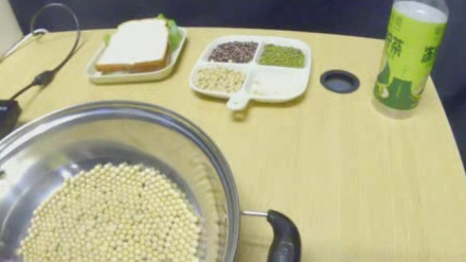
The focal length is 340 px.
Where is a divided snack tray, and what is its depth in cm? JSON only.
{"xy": [273, 84], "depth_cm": 44.7}
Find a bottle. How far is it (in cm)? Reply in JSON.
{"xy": [419, 13], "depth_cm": 30.0}
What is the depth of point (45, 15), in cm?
68.7
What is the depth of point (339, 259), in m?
0.27
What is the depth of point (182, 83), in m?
0.48
